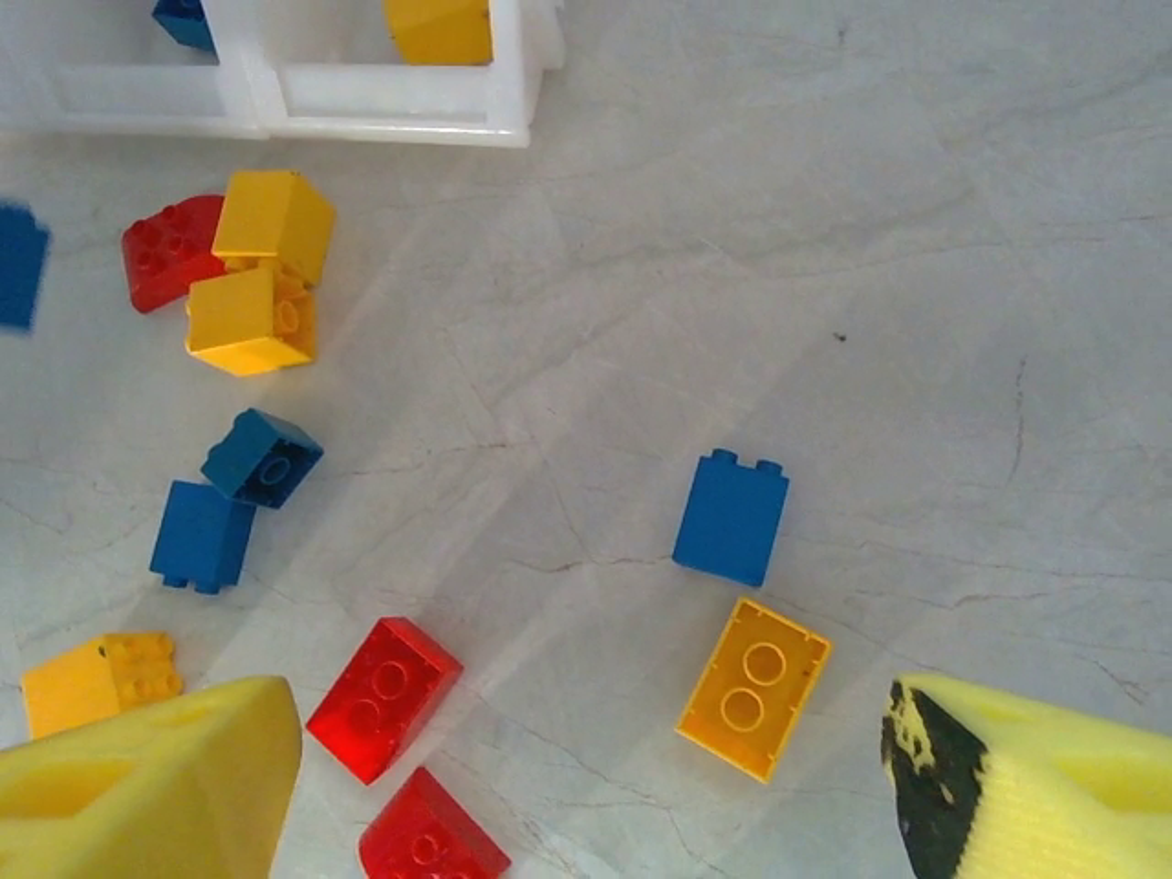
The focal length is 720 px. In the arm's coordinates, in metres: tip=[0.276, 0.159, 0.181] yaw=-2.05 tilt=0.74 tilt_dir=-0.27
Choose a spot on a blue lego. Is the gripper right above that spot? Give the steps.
Blue lego: pixel (729, 522)
Where the gripper would land: (678, 665)
Gap right in the picture ≈ 0.021 m
Gap up in the picture ≈ 0.047 m
Picture right, in the arm's axes = (cos(yaw), sin(yaw)) = (cos(-2.05), sin(-2.05)) = (-0.461, -0.887)
Picture up, in the arm's axes = (-sin(yaw), cos(yaw)) = (0.887, -0.461)
Move = gap right * picture right + gap up * picture up = 0.021 * (-0.461, -0.887) + 0.047 * (0.887, -0.461) = (0.032, -0.040) m
Target = tip + move = (0.276, 0.159) + (0.032, -0.040) = (0.308, 0.119) m
Length of the move = sqrt(0.032^2 + (-0.040)^2) = 0.051 m
Lined up (within 0.02 m)? 0.051 >= 0.02, so no
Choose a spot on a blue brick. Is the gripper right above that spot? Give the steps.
Blue brick: pixel (206, 530)
Where the gripper would land: (678, 665)
Gap right in the picture ≈ -0.186 m
Gap up in the picture ≈ 0.052 m
Picture right, in the arm's axes = (cos(yaw), sin(yaw)) = (cos(-2.05), sin(-2.05)) = (-0.461, -0.887)
Picture up, in the arm's axes = (-sin(yaw), cos(yaw)) = (0.887, -0.461)
Move = gap right * picture right + gap up * picture up = -0.186 * (-0.461, -0.887) + 0.052 * (0.887, -0.461) = (0.132, 0.141) m
Target = tip + move = (0.276, 0.159) + (0.132, 0.141) = (0.408, 0.300) m
Length of the move = sqrt(0.132^2 + 0.141^2) = 0.193 m
Lined up (within 0.02 m)? 0.193 >= 0.02, so no
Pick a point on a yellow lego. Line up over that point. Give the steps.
Yellow lego: pixel (742, 713)
Where the gripper would land: (678, 665)
Gap right in the picture ≈ 0.021 m
Gap up in the picture ≈ -0.014 m
Picture right, in the arm's axes = (cos(yaw), sin(yaw)) = (cos(-2.05), sin(-2.05)) = (-0.461, -0.887)
Picture up, in the arm's axes = (-sin(yaw), cos(yaw)) = (0.887, -0.461)
Move = gap right * picture right + gap up * picture up = 0.021 * (-0.461, -0.887) + (-0.014) * (0.887, -0.461) = (-0.022, -0.012) m
Target = tip + move = (0.276, 0.159) + (-0.022, -0.012) = (0.254, 0.147) m
Length of the move = sqrt((-0.022)^2 + (-0.012)^2) = 0.025 m
Lined up already (within 0.02 m)? 0.025 >= 0.02, so no
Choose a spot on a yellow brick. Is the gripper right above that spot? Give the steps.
Yellow brick: pixel (249, 319)
Where the gripper would land: (678, 665)
Gap right in the picture ≈ -0.163 m
Gap up in the picture ≈ 0.133 m
Picture right, in the arm's axes = (cos(yaw), sin(yaw)) = (cos(-2.05), sin(-2.05)) = (-0.461, -0.887)
Picture up, in the arm's axes = (-sin(yaw), cos(yaw)) = (0.887, -0.461)
Move = gap right * picture right + gap up * picture up = -0.163 * (-0.461, -0.887) + 0.133 * (0.887, -0.461) = (0.193, 0.083) m
Target = tip + move = (0.276, 0.159) + (0.193, 0.083) = (0.469, 0.242) m
Length of the move = sqrt(0.193^2 + 0.083^2) = 0.210 m
Lined up (within 0.02 m)? 0.210 >= 0.02, so no
